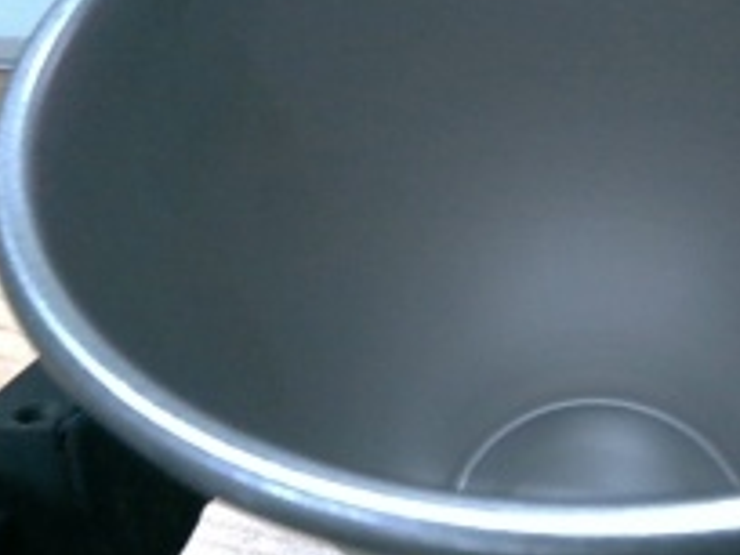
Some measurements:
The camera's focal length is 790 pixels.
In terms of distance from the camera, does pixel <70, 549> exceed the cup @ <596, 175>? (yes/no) No.
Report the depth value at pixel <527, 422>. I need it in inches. 5.4 in.
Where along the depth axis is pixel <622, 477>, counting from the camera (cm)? 12.3 cm.
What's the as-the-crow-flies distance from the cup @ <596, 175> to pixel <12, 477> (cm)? 8.2 cm.
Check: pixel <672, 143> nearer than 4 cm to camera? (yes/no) No.
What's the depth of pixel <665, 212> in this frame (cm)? 11.2 cm.
